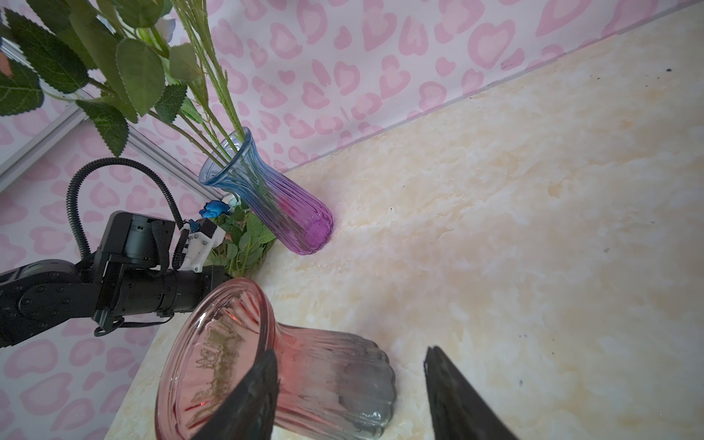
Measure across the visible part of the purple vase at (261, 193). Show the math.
Real size ≈ 20.8 cm
Opposite edges: (230, 161), (318, 250)
Size in the image = √((318 − 230)² + (250 − 161)²) = 125 px
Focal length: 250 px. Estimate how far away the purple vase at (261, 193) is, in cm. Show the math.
Depth = focal length × real size ÷ size in the image = 250 × 20.8 ÷ 125 = 41.6 cm
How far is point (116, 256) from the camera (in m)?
0.302
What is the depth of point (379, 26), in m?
0.440
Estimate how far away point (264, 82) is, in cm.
55.5
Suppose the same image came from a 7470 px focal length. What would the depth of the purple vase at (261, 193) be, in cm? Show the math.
Depth = focal length × real size ÷ size in the image = 7470 × 20.8 ÷ 125 = 1243.0 cm
